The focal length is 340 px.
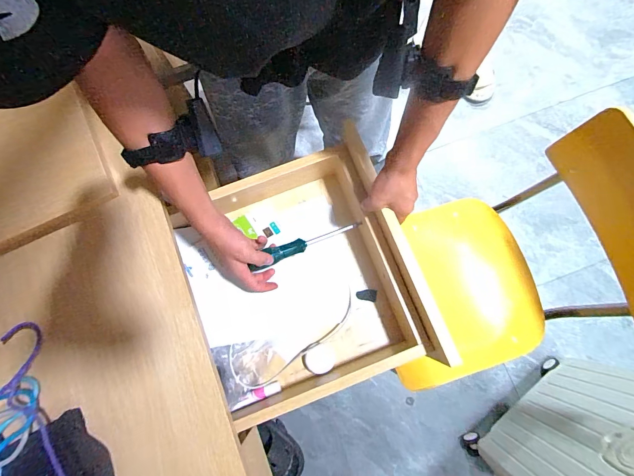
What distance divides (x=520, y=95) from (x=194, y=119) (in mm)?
1352

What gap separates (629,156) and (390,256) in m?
0.398

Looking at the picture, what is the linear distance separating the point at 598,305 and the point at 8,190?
157.8 cm

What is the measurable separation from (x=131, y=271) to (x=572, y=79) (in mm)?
1646

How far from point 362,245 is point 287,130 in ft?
0.898

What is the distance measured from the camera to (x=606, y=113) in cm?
51.9

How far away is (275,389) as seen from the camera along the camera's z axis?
1.812ft

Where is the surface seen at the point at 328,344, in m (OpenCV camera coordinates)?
(0.020, 0.179, 0.568)

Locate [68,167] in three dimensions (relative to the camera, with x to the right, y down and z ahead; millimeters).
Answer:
(-355, -101, 482)

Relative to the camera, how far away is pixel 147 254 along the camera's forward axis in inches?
18.25

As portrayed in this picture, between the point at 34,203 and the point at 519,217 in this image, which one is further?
the point at 519,217

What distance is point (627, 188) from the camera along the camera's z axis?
0.539 meters

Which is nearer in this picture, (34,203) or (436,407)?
(34,203)

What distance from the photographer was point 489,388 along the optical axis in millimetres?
1105

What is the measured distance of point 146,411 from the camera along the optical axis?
425 mm

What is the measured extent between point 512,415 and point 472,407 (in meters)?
0.125

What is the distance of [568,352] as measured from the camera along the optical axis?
1080 millimetres

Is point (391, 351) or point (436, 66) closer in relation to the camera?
point (436, 66)

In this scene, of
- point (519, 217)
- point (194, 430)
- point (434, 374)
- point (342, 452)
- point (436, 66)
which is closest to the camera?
point (436, 66)

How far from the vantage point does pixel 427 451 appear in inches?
41.17

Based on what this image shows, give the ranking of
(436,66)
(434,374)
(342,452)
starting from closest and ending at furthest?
(436,66) < (434,374) < (342,452)

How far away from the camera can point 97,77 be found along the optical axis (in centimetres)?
34.3

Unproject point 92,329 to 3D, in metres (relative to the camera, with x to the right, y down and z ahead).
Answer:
(-0.296, 0.120, 0.446)
